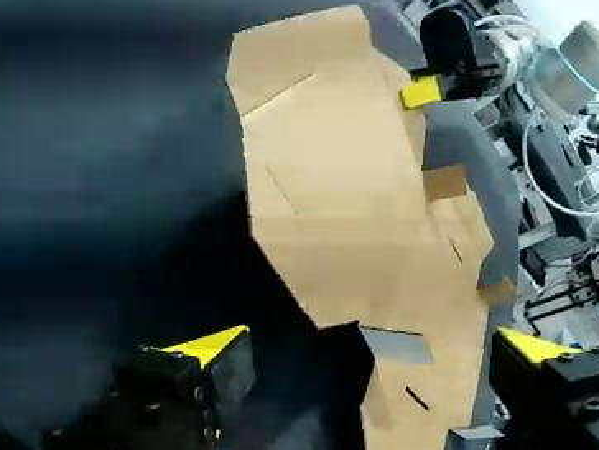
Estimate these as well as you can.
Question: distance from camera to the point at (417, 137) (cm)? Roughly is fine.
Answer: 32 cm

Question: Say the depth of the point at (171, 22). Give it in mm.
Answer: 285 mm

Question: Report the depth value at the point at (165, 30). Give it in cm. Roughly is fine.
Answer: 28 cm

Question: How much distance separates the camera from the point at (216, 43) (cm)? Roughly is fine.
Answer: 31 cm

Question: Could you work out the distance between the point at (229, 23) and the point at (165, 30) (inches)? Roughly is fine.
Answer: 3 in

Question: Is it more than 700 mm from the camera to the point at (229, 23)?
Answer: no

